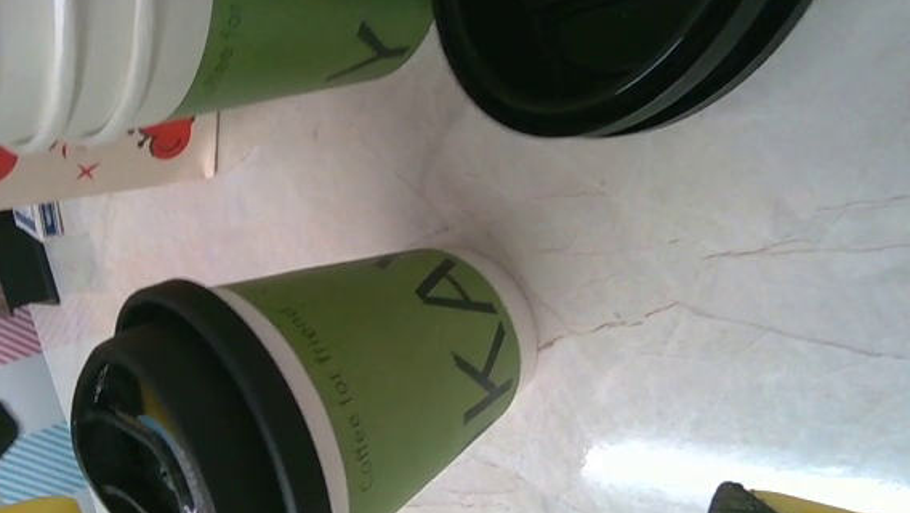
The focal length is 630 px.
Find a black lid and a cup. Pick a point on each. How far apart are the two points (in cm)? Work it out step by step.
Black lid: pixel (583, 13), depth ≈ 14.6 cm
Cup: pixel (263, 419), depth ≈ 12.8 cm
Difference across the image ≈ 11.5 cm
Depth difference = 14.6 - 12.8 = 1.8 cm
Distance = sqrt(difference across the image^2 + depth difference^2) = sqrt(11.5^2 + 1.8^2) = 11.6 cm
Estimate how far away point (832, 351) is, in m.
0.15
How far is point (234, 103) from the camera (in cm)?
16.6
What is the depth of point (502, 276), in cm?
20.6
